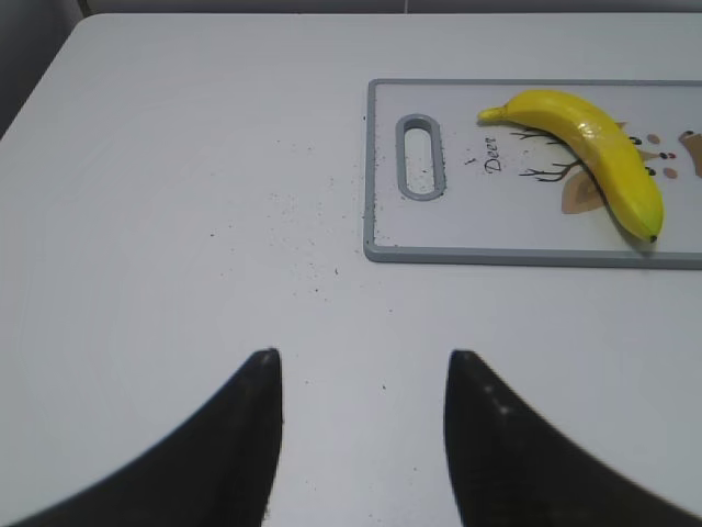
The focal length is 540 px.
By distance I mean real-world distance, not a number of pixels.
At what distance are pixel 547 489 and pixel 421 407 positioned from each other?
278 millimetres

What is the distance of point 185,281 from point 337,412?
15.7 centimetres

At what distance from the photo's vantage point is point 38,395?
354 mm

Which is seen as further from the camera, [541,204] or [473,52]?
[473,52]

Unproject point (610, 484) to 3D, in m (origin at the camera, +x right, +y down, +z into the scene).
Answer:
(0.033, 0.031, 0.070)

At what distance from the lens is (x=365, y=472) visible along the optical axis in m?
0.314

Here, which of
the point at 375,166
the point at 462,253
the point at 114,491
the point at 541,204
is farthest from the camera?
the point at 375,166

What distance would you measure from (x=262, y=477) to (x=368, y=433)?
240 millimetres

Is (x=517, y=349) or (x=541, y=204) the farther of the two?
(x=541, y=204)

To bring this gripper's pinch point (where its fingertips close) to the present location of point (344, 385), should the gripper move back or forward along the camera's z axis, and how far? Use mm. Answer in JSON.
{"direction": "forward", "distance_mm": 229}

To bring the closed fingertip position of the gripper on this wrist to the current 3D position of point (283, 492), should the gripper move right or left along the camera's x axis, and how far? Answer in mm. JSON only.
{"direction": "left", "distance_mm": 42}

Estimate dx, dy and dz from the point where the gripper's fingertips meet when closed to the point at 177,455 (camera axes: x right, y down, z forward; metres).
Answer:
(-0.027, -0.003, -0.043)

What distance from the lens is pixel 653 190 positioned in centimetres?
40.2

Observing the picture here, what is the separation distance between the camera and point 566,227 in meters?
0.419

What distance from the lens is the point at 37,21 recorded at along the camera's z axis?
682mm

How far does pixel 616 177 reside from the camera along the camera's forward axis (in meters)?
0.415

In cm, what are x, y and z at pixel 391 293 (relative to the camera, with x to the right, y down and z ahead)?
(2.7, 3.4, 39.3)

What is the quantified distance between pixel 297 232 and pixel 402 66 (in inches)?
9.80

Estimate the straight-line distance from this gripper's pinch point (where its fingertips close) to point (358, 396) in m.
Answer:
0.233

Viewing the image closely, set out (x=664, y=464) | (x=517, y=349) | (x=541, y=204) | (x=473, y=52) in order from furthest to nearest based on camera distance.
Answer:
(x=473, y=52)
(x=541, y=204)
(x=517, y=349)
(x=664, y=464)

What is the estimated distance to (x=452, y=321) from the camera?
0.376 m

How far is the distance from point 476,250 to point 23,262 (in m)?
0.354

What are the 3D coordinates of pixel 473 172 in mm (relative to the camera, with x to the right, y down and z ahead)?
(103, -64, 462)

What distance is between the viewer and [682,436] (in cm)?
32.0

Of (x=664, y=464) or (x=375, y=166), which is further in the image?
(x=375, y=166)

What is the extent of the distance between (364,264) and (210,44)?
1.208ft

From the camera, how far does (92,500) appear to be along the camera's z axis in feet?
0.214
